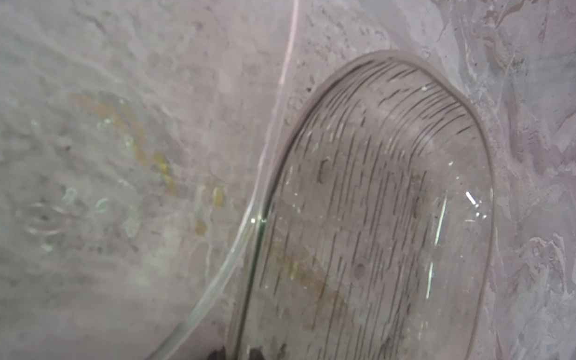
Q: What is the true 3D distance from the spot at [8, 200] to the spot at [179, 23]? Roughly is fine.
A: 6 centimetres
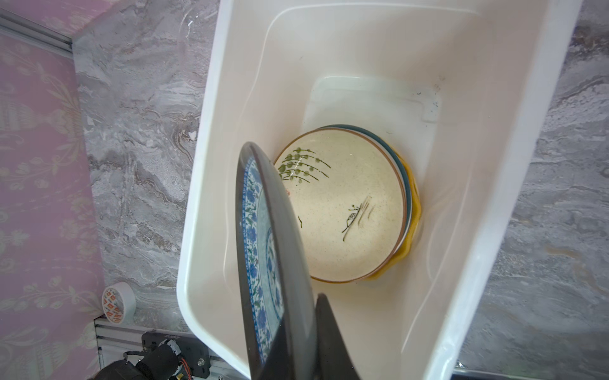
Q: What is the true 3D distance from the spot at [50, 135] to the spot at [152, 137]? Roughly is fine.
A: 35 centimetres
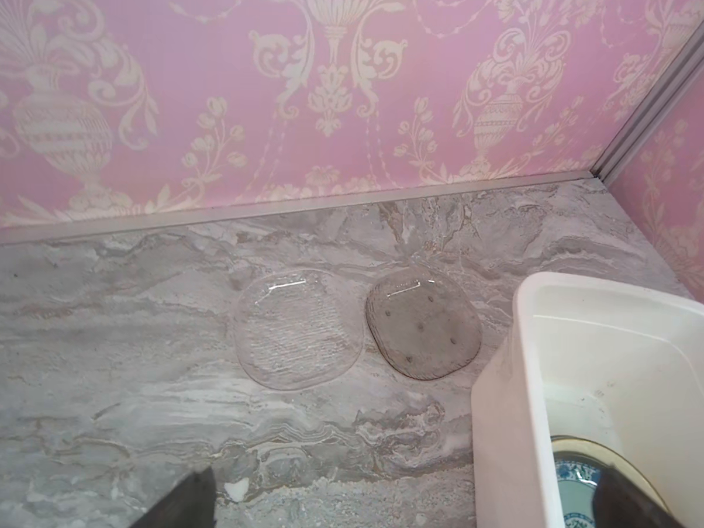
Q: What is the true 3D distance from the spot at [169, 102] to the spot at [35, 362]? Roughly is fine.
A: 28 centimetres
